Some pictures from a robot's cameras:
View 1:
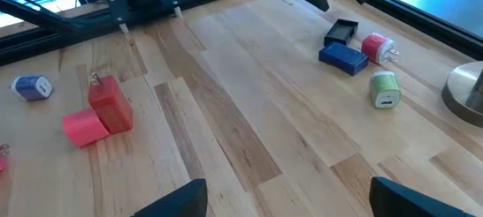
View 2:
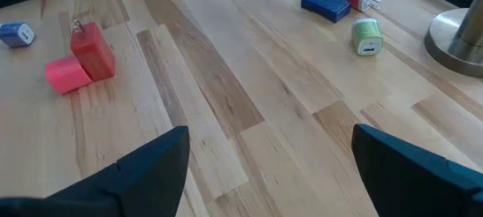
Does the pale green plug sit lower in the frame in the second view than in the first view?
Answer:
no
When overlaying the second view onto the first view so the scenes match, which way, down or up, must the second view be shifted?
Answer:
down
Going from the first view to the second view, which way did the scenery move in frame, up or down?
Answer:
up
